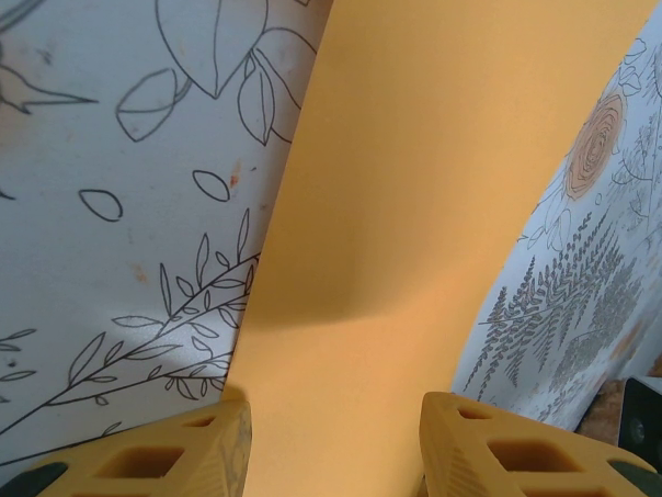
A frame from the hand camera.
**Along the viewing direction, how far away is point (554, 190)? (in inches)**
6.0 inches.

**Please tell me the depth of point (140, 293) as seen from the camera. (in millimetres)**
65 millimetres.

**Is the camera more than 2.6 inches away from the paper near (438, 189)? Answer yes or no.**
Yes.

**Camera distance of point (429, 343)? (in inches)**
5.3 inches.

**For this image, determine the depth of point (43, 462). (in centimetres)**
6.5 centimetres.

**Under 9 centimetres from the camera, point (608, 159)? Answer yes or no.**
No.

